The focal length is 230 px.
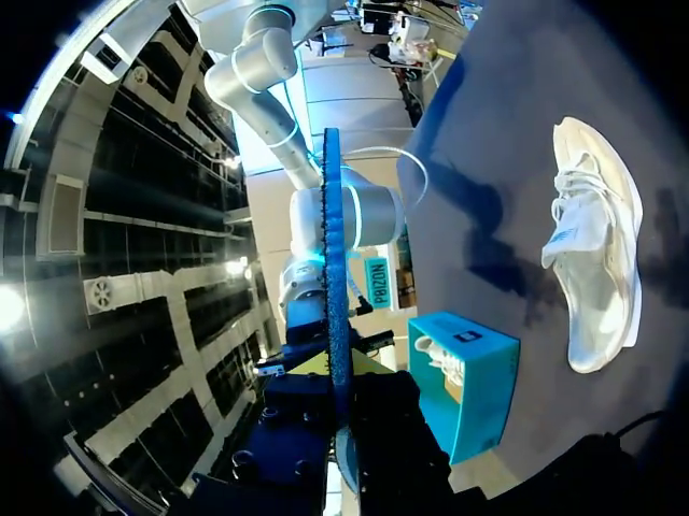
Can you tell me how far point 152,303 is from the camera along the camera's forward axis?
326.7cm

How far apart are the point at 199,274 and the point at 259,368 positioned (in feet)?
18.638

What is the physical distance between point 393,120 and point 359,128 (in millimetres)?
401

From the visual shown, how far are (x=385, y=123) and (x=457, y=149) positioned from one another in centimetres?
199.8

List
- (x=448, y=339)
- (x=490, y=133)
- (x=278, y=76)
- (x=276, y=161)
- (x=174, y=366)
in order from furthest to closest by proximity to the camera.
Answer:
(x=174, y=366) → (x=276, y=161) → (x=448, y=339) → (x=490, y=133) → (x=278, y=76)

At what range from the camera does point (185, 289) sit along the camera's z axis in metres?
4.240

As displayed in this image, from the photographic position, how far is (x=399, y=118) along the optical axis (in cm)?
205.6

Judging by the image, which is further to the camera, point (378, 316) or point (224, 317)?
point (224, 317)

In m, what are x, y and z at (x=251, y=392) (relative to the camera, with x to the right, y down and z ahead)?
(-2.914, 4.145, 6.014)

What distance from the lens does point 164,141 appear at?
11.094 feet

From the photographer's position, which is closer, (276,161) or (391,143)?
(276,161)

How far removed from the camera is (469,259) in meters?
0.515

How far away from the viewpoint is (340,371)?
0.250 feet

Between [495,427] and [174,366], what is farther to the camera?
[174,366]

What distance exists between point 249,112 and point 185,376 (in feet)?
17.920

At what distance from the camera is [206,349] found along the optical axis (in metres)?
4.555

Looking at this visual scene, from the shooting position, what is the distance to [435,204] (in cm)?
67.0

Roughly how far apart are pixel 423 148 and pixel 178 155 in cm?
576.9

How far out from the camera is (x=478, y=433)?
12.50 inches

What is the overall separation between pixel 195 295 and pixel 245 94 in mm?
5451

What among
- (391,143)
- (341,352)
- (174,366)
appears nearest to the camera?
(341,352)

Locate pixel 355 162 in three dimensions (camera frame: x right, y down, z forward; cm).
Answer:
(13.0, -98.4, 206.9)

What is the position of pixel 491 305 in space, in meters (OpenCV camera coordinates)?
(0.338, 0.096, 0.431)
